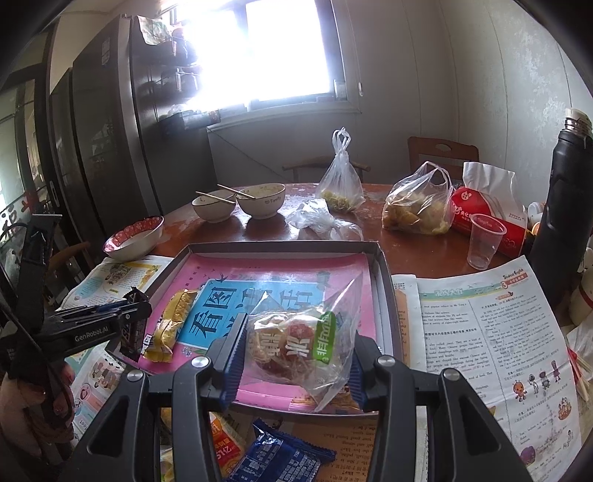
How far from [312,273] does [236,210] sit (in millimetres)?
360

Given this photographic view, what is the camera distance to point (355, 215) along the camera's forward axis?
47.2cm

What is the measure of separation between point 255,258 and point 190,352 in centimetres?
17.3

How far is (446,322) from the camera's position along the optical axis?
0.712 ft

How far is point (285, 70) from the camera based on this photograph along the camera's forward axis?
3.249 ft

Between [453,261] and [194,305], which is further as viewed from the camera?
[453,261]

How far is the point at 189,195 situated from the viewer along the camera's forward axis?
3.596ft

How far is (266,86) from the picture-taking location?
3.520 feet

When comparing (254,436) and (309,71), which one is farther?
(309,71)

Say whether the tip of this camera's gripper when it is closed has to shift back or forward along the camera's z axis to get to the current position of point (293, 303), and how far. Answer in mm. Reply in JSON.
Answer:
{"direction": "forward", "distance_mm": 134}

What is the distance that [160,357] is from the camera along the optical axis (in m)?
0.196

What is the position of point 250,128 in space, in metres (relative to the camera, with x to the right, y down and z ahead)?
(-0.260, -0.772, 1.171)

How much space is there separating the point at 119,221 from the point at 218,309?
1.018m

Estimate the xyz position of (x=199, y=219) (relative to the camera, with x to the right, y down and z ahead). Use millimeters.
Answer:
(-251, -105, 561)

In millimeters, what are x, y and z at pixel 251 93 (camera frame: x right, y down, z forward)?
(-262, -1012, 1103)

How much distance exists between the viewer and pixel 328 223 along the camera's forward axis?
36.5 centimetres

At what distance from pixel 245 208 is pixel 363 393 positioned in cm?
46.4

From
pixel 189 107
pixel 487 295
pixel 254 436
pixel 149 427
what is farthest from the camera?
pixel 189 107

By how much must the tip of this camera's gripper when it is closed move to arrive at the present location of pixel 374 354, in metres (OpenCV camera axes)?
(0.031, 0.002, -0.048)

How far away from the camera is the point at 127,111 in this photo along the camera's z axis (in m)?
0.582

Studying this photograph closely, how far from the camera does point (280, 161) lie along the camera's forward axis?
1.262m

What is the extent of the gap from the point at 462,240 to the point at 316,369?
0.405 metres

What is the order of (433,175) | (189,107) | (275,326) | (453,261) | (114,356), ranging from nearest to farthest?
1. (275,326)
2. (114,356)
3. (453,261)
4. (433,175)
5. (189,107)

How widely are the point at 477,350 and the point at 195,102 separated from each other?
1415 mm

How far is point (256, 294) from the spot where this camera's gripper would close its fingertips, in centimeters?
16.0

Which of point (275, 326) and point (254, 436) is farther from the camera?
point (254, 436)

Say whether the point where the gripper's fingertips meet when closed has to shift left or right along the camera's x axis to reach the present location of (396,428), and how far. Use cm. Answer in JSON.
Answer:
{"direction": "right", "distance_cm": 2.6}
